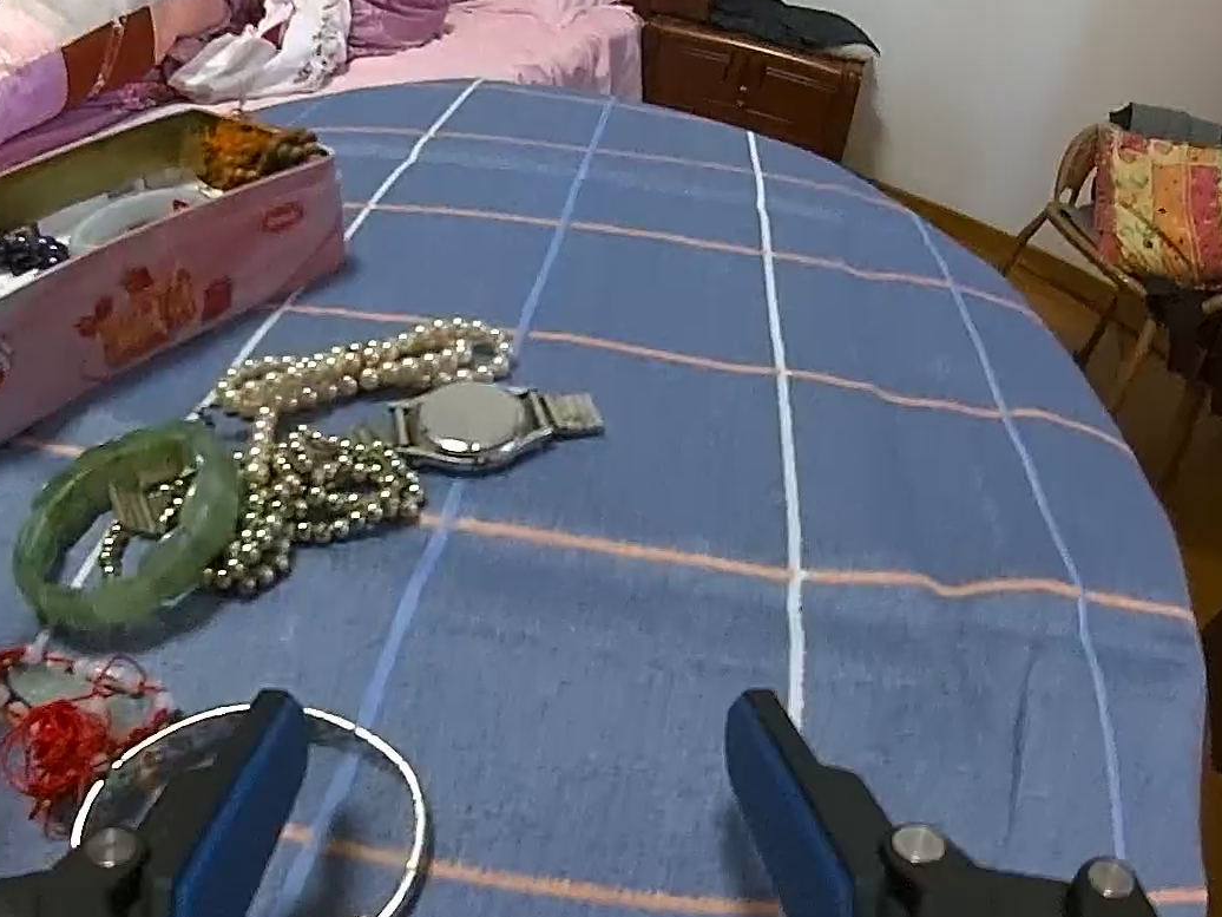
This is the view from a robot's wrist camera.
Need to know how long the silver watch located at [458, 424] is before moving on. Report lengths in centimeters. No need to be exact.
Around 7 cm long.
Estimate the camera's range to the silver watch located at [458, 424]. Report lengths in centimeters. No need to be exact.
I'd say 20 cm.
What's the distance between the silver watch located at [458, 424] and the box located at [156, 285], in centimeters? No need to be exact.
It's about 12 cm.
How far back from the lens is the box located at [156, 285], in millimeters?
The camera is 219 mm from the box located at [156, 285].
